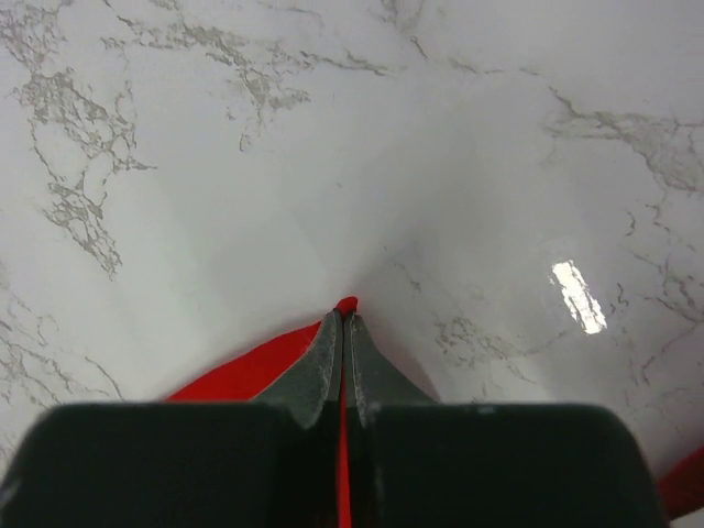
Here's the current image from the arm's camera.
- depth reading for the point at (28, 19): 182mm.
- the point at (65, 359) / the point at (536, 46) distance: 241mm.
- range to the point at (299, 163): 156mm.
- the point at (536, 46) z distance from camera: 128mm.
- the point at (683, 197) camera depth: 123mm.
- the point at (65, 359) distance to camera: 210mm.
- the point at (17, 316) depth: 215mm.
